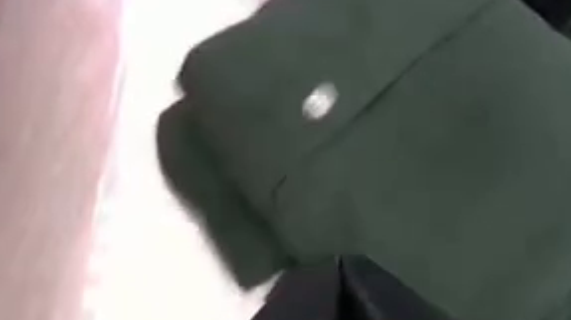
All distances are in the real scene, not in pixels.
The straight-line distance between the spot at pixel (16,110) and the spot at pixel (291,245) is 6.7 in.
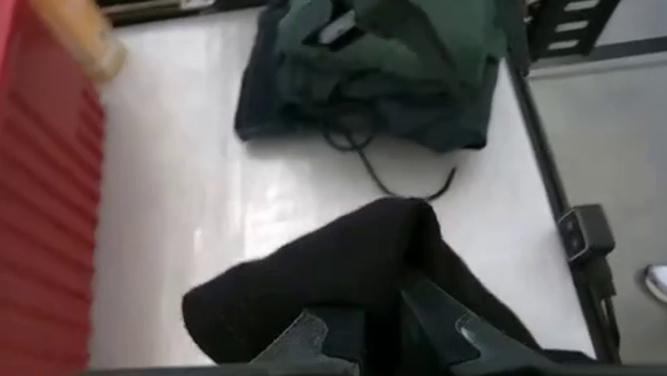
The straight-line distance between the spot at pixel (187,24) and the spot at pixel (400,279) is 27.2 in.
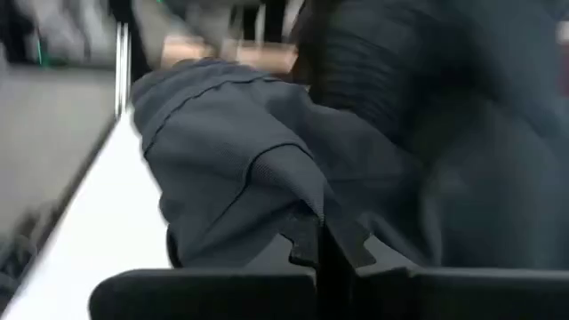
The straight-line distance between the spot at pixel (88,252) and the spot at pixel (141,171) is 5.6 in.
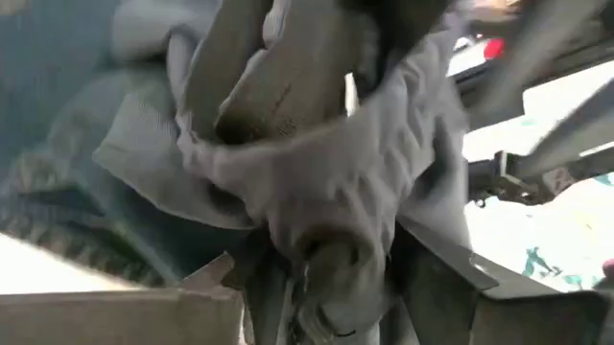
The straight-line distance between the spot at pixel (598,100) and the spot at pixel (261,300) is 5.5 in.
